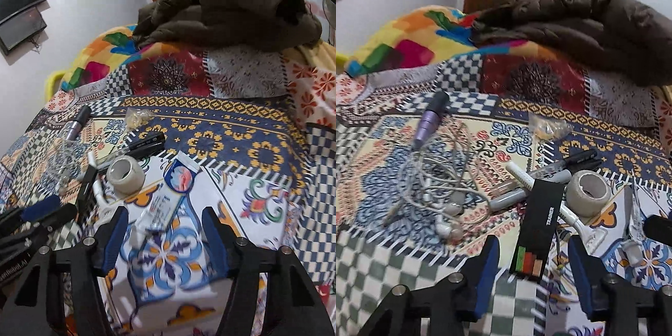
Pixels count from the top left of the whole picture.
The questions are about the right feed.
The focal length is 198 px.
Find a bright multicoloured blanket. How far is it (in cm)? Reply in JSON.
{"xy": [405, 44], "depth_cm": 33.0}
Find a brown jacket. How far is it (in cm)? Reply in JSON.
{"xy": [581, 31], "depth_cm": 27.8}
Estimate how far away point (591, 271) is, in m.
0.08
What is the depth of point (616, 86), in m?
0.33
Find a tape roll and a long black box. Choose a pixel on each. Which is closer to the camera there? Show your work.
Tape roll: pixel (587, 192), depth ~ 17.5 cm
Long black box: pixel (540, 224), depth ~ 14.5 cm
Comparison: 14.5 < 17.5
Answer: long black box
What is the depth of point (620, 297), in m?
0.06
